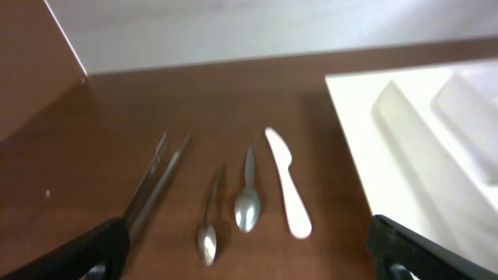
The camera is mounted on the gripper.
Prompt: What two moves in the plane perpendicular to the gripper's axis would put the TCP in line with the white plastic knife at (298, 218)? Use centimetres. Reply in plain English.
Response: Move the gripper 5.2 cm to the right and 11.9 cm down.

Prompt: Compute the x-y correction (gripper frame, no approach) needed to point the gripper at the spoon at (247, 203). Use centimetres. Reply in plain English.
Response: Aligning the claw with the spoon at (247, 203) in the gripper's own frame takes 0.2 cm to the left and 11.0 cm down.

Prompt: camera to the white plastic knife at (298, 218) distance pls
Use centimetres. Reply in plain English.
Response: It's roughly 26.7 cm from the lens.

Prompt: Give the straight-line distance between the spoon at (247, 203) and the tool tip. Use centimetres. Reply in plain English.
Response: About 18.3 cm.

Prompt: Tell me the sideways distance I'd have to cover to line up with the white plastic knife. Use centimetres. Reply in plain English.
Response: Estimate: 5.2 cm to the right.

